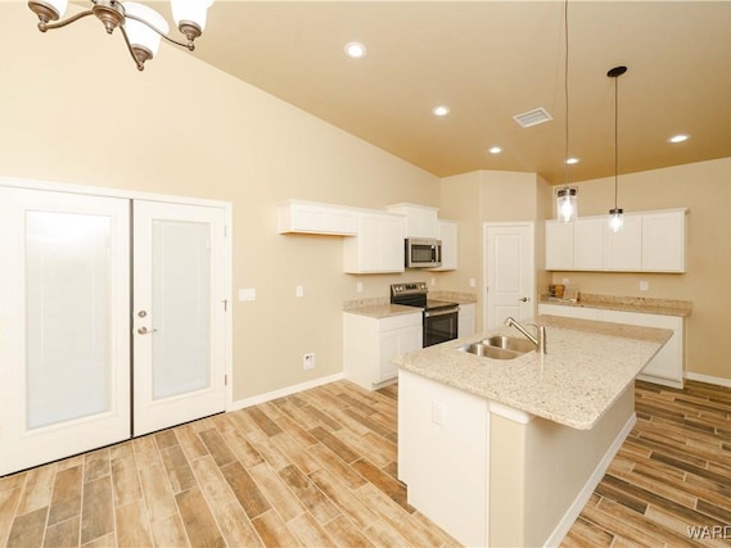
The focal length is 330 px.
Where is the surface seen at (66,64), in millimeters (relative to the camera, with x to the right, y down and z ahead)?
(-2334, -1628, 2408)

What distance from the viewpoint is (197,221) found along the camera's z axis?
3087 millimetres

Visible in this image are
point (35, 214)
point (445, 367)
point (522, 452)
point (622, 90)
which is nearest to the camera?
point (522, 452)

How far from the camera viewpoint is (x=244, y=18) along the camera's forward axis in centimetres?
252

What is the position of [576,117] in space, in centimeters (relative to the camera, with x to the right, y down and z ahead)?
(208, -156, 338)

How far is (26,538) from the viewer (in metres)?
1.75

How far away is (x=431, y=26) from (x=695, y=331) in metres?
5.05

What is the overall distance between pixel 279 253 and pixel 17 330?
2209mm

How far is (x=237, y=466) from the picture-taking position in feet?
7.98

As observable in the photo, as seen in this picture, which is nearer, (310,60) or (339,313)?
(310,60)

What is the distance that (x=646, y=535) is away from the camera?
6.37 ft

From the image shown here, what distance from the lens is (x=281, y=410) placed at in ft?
11.1

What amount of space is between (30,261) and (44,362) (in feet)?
2.59

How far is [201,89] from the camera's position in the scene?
3.10 m

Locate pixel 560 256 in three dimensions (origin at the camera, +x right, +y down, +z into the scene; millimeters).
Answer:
(3012, -279, 5254)

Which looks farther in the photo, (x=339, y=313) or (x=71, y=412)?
(x=339, y=313)

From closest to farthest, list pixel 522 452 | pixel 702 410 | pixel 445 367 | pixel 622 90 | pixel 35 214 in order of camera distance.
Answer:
pixel 522 452
pixel 445 367
pixel 35 214
pixel 622 90
pixel 702 410

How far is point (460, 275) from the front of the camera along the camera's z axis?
5.54m

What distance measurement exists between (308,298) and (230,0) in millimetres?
2817

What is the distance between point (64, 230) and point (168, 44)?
191cm

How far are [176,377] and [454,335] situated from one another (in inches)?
143

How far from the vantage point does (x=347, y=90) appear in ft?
10.9
